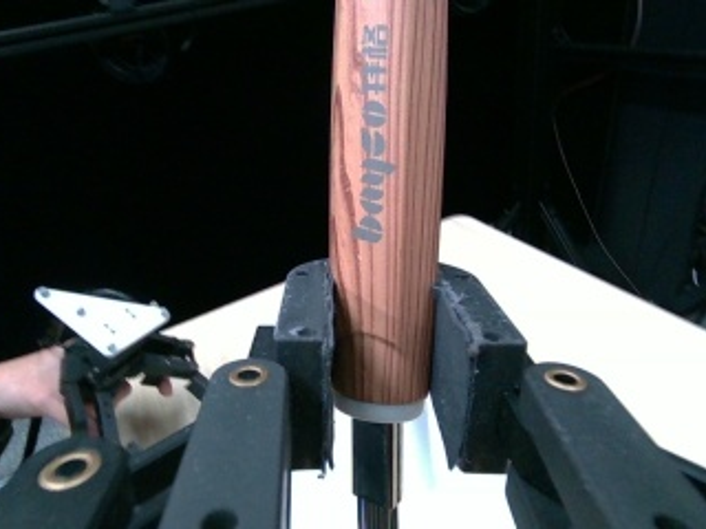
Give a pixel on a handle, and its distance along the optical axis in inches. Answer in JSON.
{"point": [387, 166], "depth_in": 3.5}
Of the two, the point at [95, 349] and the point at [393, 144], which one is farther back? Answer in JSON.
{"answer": "point at [95, 349]"}
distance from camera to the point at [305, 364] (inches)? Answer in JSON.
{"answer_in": 2.9}
